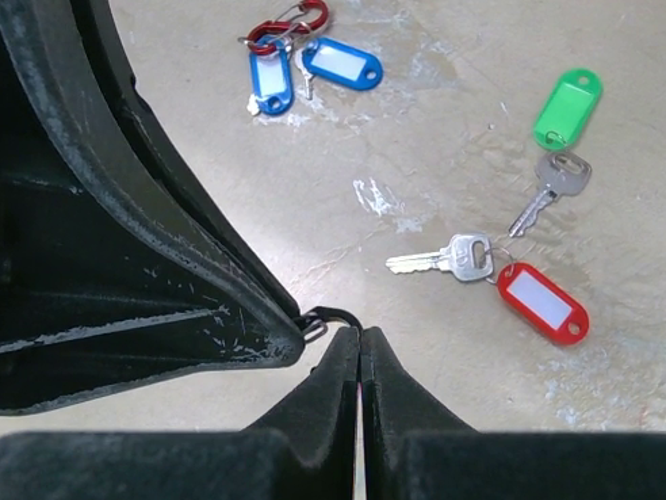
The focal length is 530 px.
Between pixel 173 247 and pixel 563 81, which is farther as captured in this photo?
pixel 563 81

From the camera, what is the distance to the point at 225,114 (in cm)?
31.9

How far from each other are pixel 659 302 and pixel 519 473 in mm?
252

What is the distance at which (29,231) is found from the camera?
0.339ft

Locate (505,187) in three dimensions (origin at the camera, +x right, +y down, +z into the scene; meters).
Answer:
(0.088, -0.032, 0.270)

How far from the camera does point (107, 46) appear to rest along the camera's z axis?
4.04 inches

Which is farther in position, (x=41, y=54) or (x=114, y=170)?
(x=114, y=170)

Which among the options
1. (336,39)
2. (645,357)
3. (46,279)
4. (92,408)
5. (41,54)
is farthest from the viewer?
(336,39)

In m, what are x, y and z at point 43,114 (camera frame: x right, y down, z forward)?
(-0.039, -0.018, 0.075)

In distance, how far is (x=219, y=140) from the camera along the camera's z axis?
31.6 cm

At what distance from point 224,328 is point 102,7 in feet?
0.25

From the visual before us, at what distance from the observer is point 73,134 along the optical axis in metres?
0.08

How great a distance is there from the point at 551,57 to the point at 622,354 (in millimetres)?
158

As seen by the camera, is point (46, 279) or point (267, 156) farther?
point (267, 156)

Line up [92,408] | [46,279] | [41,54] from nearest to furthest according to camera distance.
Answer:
[41,54]
[46,279]
[92,408]

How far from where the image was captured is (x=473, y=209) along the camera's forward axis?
0.888 feet

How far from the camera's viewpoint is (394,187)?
0.28 m

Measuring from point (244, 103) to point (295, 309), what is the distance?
19.6 centimetres

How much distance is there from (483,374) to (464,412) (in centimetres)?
2.0

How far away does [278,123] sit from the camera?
309 mm

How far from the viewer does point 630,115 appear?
26.4cm

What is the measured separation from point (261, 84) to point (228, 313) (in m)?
0.21

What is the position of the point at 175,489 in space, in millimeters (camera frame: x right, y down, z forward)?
(-10, 15, 32)
